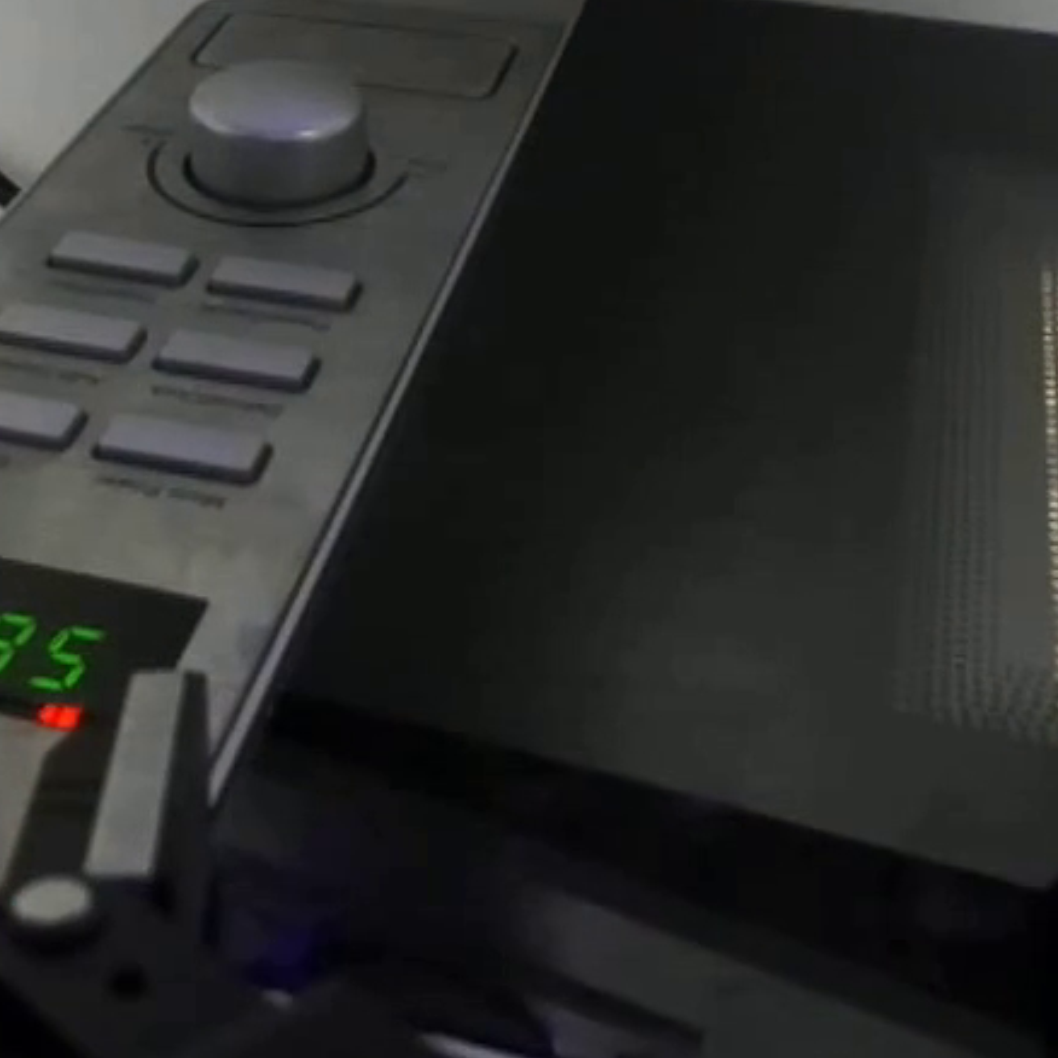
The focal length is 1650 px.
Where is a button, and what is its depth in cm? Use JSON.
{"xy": [206, 450], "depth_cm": 22.2}
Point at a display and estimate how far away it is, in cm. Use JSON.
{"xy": [22, 638], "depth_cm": 19.7}
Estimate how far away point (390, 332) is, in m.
0.25
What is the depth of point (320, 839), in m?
0.19
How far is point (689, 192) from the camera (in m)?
0.28
